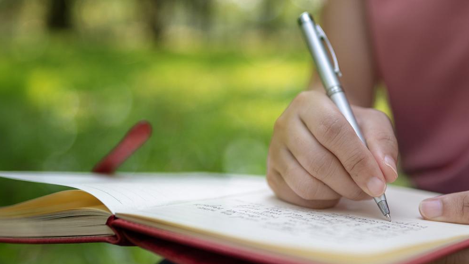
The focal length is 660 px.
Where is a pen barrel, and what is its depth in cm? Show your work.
Pixel: (318, 51)
Endpoints: (302, 13), (332, 87)
Apparent size = sqrt((332 - 302)^2 + (87 - 13)^2) = 80 px
True size: about 4.7 cm
Depth = focal length * true size / apparent size = 660 * 4.7 / 80 = 38.8 cm
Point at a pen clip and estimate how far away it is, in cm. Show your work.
Pixel: (329, 49)
Endpoints: (317, 24), (340, 76)
Apparent size = sqrt((340 - 317)^2 + (76 - 24)^2) = 57 px
True size: about 3.4 cm
Depth = focal length * true size / apparent size = 660 * 3.4 / 57 = 39.4 cm
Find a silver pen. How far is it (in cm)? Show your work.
Pixel: (333, 82)
Endpoints: (304, 12), (389, 220)
Apparent size = sqrt((389 - 304)^2 + (220 - 12)^2) = 225 px
True size: about 13.1 cm
Depth = focal length * true size / apparent size = 660 * 13.1 / 225 = 38.4 cm
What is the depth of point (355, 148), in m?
0.327
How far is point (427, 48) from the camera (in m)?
0.453
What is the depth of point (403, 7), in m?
0.457
